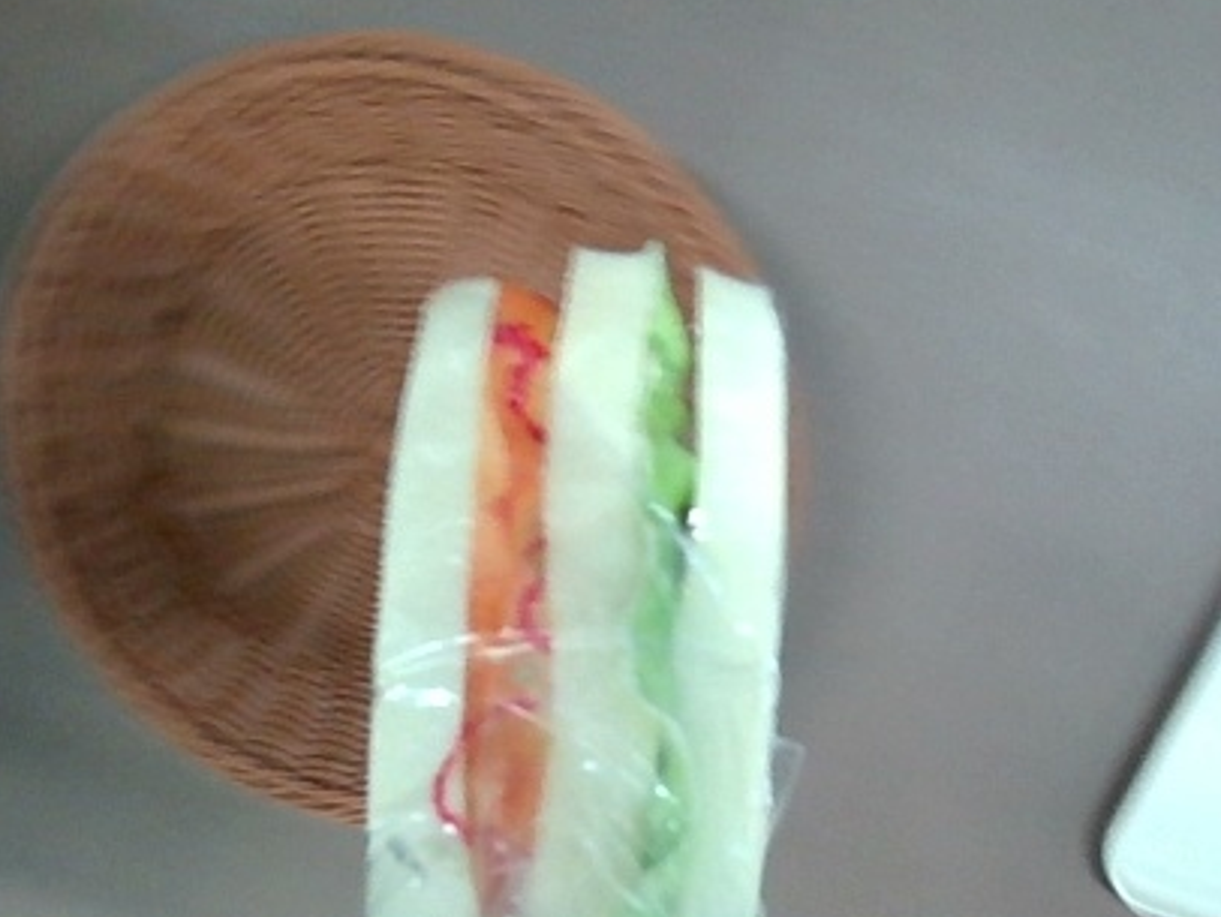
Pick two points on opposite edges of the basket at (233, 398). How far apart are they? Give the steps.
Physical size ≈ 27.2 cm
Edge pixels: (97, 654), (522, 67)
Size in pixels = √((522 − 97)² + (654 − 67)²) = 725 px
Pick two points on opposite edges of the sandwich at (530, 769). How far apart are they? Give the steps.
Physical size ≈ 3.7 cm
Edge pixels: (371, 761), (770, 782)
Size in pixels = √((770 − 371)² + (782 − 761)²) = 400 px
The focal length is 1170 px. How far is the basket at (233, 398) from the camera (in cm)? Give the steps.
Distance = focal length × physical size ÷ size in pixels = 1170 × 27.2 ÷ 725 = 43.9 cm
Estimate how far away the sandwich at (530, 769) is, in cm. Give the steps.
Distance = focal length × physical size ÷ size in pixels = 1170 × 3.7 ÷ 400 = 10.8 cm
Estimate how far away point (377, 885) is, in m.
0.106
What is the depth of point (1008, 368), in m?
0.471
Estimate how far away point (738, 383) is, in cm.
11.7
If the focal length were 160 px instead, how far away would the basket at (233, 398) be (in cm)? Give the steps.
Distance = focal length × physical size ÷ size in pixels = 160 × 27.2 ÷ 725 = 6.0 cm
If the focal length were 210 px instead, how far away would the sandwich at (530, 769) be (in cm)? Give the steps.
Distance = focal length × physical size ÷ size in pixels = 210 × 3.7 ÷ 400 = 1.9 cm
